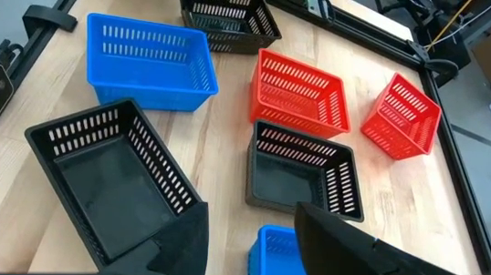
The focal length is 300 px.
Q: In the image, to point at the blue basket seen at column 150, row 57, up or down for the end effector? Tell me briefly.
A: Up, toward the blue basket seen at column 150, row 57.
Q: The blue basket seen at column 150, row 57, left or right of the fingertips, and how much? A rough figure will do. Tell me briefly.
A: 5 inches to the left, roughly.
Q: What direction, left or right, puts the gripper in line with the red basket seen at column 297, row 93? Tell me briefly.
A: right
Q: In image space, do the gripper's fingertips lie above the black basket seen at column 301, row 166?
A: No.
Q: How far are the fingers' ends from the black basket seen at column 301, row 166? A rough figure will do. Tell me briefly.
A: 14 inches.
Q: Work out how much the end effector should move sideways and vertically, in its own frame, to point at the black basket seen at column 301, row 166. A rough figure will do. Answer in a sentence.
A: Move 4 inches to the right and 4 inches down.
